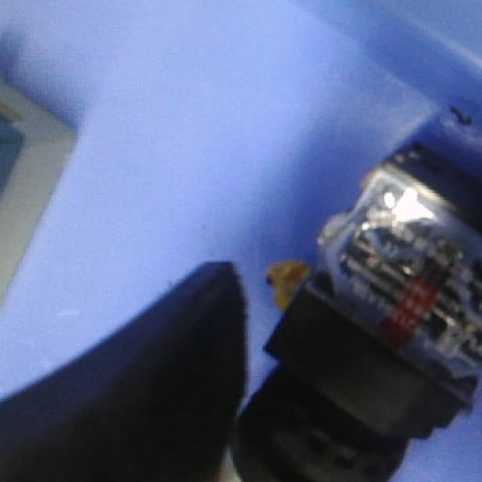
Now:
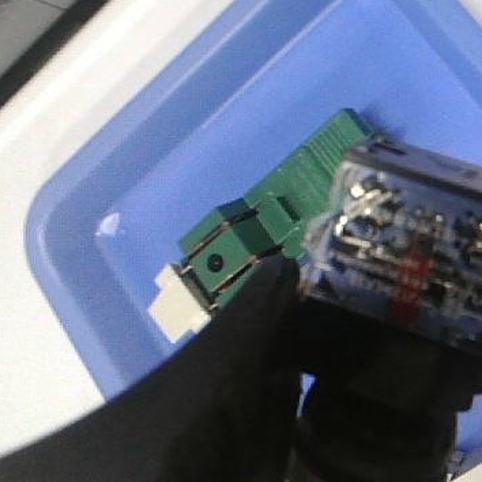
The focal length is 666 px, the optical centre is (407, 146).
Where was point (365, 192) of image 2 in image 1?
moved
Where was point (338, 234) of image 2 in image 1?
moved
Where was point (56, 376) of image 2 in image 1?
out of view
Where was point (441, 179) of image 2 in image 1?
moved
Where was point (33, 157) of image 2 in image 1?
out of view
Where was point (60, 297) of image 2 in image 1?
out of view
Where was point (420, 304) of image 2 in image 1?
moved
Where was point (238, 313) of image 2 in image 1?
on the gripper
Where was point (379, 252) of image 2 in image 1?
moved
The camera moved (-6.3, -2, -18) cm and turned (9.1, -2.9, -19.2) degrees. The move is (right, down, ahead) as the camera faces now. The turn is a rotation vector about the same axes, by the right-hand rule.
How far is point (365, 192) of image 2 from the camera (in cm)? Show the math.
In image 1: it moved, so can't triangulate
Depth by eye ≈ 10.8 cm
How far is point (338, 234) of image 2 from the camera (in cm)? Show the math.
In image 1: it moved, so can't triangulate
Depth by eye ≈ 10.8 cm
